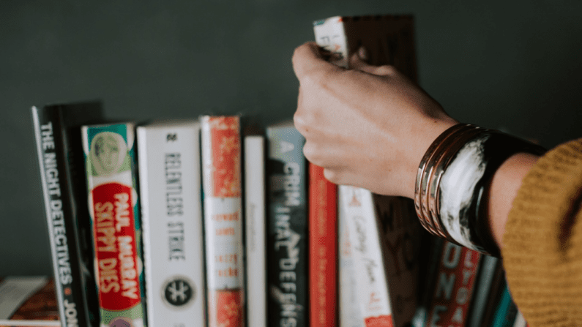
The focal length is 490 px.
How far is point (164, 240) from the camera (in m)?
0.389
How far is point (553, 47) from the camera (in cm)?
51.1
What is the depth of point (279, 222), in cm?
40.1
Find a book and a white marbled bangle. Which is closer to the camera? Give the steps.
Book: at (372, 37), depth ~ 36.4 cm
White marbled bangle: at (463, 183), depth ~ 26.6 cm
Comparison: 26.6 < 36.4
Closer: white marbled bangle
